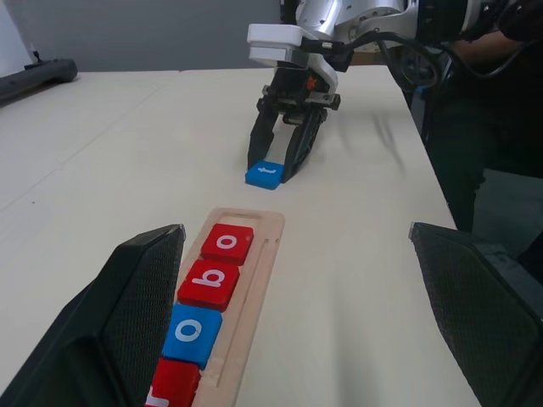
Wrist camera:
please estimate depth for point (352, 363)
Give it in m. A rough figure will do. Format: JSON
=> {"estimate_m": 0.17}
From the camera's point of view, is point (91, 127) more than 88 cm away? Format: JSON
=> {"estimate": false}
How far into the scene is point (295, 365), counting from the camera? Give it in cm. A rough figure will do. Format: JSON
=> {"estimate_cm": 17}
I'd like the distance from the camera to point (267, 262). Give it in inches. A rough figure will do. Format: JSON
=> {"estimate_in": 9}
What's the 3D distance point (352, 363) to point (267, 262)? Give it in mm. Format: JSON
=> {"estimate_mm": 83}
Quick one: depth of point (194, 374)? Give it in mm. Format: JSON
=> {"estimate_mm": 158}
